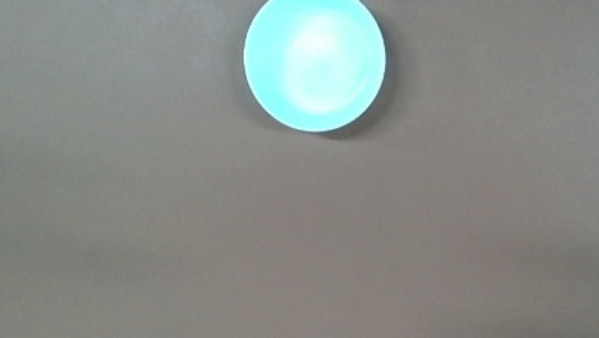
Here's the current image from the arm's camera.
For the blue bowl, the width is 12.2 centimeters.
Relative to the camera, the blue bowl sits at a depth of 51.5 centimeters.
